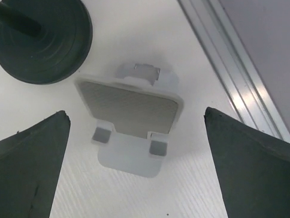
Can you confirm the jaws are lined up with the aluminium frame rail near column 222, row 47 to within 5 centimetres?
Nope
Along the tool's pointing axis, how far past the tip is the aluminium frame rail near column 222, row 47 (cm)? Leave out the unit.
12.0
